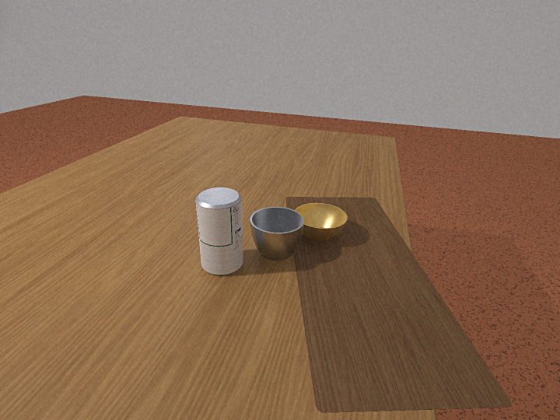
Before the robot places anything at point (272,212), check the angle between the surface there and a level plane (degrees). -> Around 86°
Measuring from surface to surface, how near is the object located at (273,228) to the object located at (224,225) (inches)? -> Around 0.7 inches
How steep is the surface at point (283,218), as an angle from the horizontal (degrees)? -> Around 81°
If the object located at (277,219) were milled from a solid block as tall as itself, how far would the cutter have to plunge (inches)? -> Around 2.2 inches
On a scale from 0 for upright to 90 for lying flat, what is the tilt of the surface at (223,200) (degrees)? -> Around 89°
